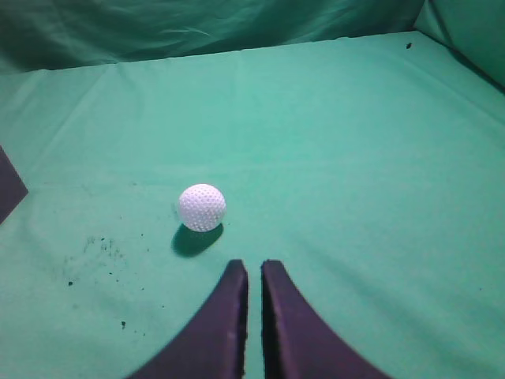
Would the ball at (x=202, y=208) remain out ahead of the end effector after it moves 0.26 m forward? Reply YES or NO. NO.
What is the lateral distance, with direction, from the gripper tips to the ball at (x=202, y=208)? 3.5 cm to the left.
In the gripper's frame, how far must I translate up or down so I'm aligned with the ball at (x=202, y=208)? 7.7 cm down.
